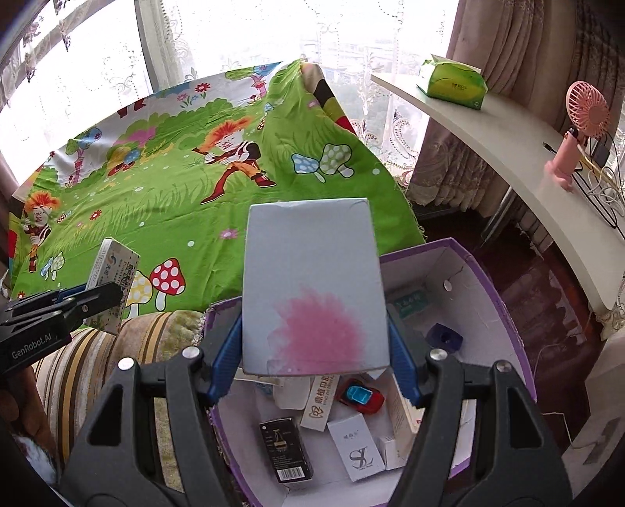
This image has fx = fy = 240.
(1) Is the dark blue cube at column 445, row 337 neither right of the centre nor in the exact middle of the photo?
Solution: No
(2) Would the dark blue cube at column 445, row 337 be cut away before the middle if you cropped the photo bit by bit from its left side?
Solution: No
